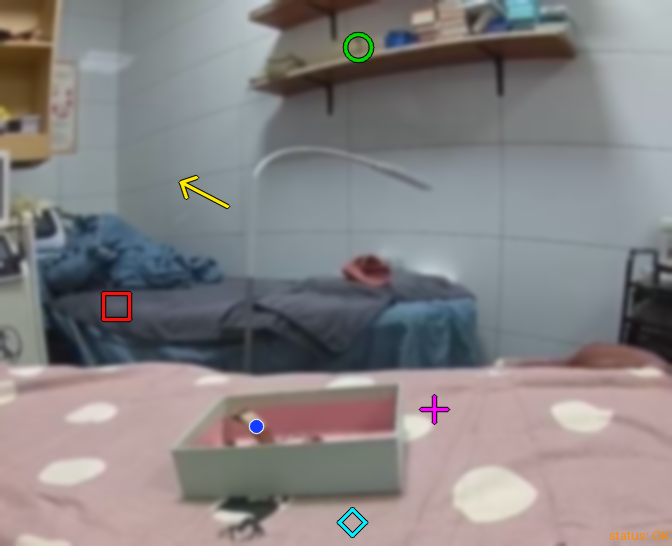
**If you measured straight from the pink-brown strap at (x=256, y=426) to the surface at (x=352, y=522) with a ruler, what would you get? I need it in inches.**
Roughly 5.8 in

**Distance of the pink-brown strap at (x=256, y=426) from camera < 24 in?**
Yep

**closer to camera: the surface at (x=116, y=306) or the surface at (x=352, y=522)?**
The surface at (x=352, y=522)

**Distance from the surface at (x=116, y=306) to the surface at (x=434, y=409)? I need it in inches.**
Roughly 57.1 in

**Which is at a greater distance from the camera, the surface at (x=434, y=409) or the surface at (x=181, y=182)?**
The surface at (x=181, y=182)

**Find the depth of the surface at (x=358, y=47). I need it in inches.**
Roughly 69.4 in

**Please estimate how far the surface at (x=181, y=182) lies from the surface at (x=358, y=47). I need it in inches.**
Roughly 50.3 in

